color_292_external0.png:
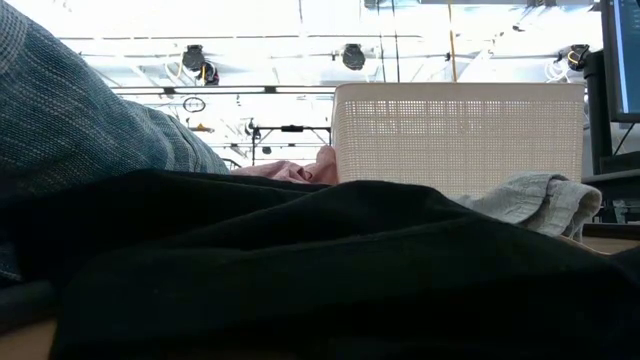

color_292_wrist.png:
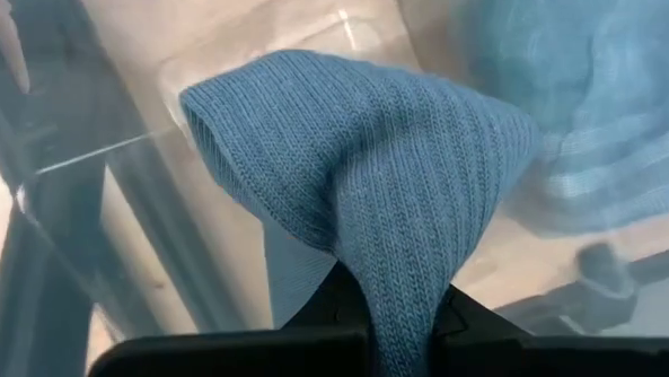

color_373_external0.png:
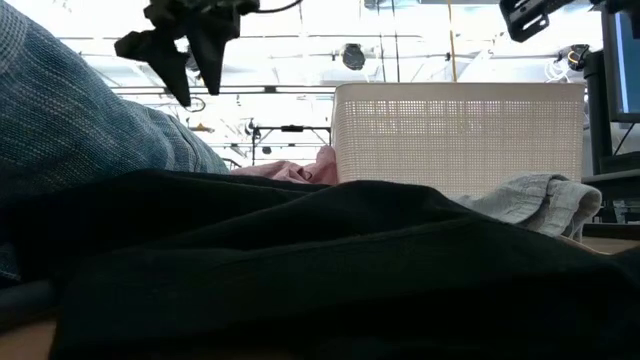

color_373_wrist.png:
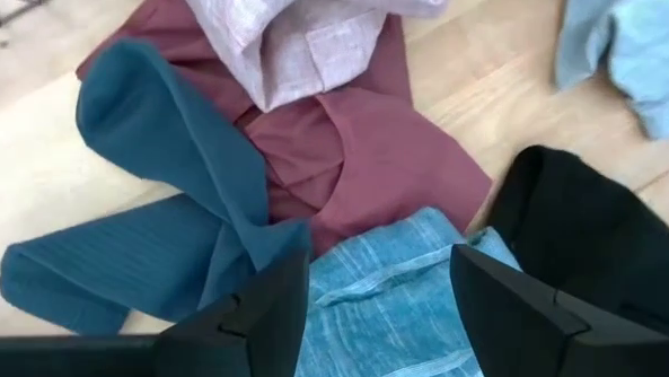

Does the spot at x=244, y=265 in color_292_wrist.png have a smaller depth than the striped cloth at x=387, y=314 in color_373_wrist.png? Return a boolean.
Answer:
false
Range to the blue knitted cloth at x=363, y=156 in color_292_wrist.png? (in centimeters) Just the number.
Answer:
8.7
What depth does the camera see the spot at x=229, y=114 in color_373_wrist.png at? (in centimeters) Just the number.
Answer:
23.4
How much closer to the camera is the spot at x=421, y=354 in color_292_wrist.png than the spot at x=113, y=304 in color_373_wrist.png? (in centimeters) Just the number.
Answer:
18.0
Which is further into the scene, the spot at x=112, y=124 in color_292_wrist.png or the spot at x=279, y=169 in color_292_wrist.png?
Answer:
spot at x=112, y=124 in color_292_wrist.png
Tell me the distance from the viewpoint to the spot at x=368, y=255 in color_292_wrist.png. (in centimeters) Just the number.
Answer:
7.8
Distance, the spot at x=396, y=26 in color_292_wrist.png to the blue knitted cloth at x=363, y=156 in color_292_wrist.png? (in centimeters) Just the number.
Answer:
15.7
